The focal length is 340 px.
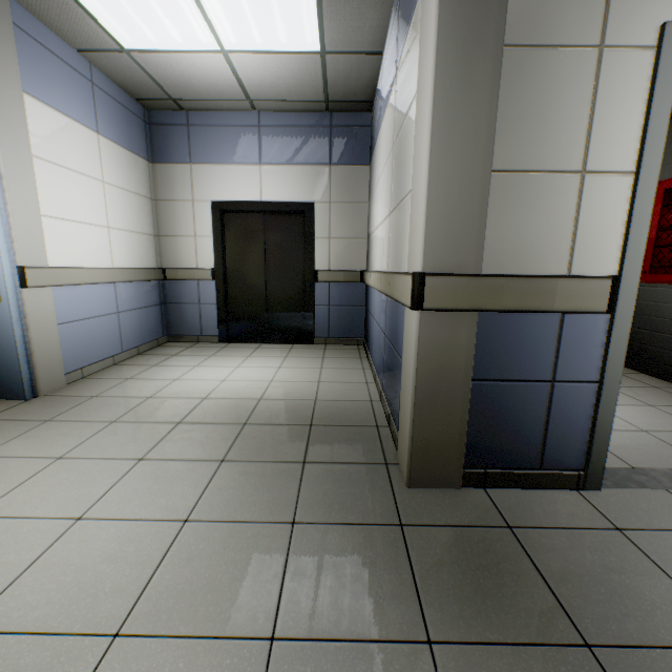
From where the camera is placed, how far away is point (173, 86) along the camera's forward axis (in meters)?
4.04

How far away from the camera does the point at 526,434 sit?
70.4 inches

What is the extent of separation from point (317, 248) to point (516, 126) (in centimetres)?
369

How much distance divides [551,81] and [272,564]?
2.35 meters

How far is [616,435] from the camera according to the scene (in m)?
2.45

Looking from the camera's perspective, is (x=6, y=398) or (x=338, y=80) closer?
(x=6, y=398)

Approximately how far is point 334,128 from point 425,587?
16.9 feet

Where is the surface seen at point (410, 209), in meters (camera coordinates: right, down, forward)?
(0.43, -0.74, 1.96)

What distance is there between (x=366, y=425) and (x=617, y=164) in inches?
81.4

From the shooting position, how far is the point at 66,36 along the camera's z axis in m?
3.18

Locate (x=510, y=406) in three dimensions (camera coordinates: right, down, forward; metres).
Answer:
(0.92, 0.37, 1.76)

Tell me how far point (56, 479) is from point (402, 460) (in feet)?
6.34

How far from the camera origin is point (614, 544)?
1465 mm

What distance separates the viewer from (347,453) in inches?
85.2

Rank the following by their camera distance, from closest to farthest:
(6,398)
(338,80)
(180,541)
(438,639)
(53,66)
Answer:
1. (438,639)
2. (180,541)
3. (6,398)
4. (53,66)
5. (338,80)

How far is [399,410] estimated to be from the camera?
2.19m

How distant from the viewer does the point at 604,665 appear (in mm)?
1013

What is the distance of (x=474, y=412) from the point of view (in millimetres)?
1768

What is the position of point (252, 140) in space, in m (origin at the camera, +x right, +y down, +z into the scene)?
(-1.18, -2.76, 4.73)

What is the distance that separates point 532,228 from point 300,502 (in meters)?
1.75

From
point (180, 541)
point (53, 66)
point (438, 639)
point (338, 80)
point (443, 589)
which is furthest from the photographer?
point (338, 80)
